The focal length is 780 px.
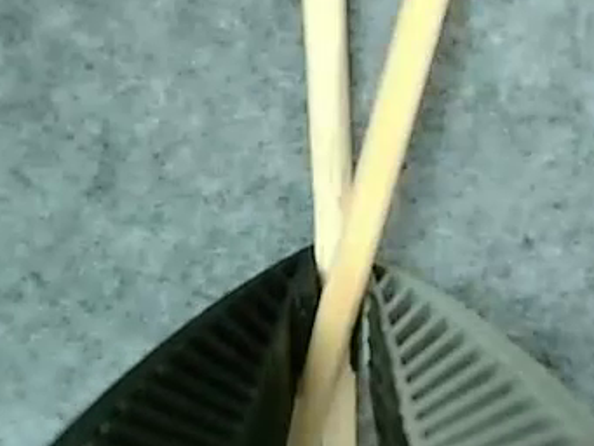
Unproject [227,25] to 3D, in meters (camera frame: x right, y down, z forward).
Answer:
(-0.011, -0.031, 0.121)

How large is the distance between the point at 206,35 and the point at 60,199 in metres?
0.04

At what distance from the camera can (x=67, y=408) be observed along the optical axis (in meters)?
0.16

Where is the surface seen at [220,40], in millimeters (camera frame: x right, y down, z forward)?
(-12, -28, 122)

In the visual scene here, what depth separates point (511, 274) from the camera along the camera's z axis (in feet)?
0.42

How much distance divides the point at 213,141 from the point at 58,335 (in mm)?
48

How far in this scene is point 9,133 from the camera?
0.437ft

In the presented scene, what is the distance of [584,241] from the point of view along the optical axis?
4.92 inches

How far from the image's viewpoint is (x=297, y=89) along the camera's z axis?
0.408 feet

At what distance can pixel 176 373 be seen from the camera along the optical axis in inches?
4.11

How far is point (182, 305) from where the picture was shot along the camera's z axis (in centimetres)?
14.3

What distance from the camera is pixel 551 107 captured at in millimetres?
117

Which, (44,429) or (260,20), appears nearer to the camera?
(260,20)

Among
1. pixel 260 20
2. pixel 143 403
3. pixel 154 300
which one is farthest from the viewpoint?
pixel 154 300

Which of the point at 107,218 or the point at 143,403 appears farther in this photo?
the point at 107,218

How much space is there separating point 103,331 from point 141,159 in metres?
0.04

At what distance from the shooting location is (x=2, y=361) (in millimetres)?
153

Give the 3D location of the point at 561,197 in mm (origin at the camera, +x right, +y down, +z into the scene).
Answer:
(42, -4, 123)

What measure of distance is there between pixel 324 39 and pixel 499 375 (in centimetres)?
5.5

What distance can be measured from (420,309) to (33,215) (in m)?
0.07

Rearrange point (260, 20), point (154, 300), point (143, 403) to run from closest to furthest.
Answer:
1. point (143, 403)
2. point (260, 20)
3. point (154, 300)

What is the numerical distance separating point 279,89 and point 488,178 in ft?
0.12

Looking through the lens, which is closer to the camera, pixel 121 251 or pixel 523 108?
pixel 523 108
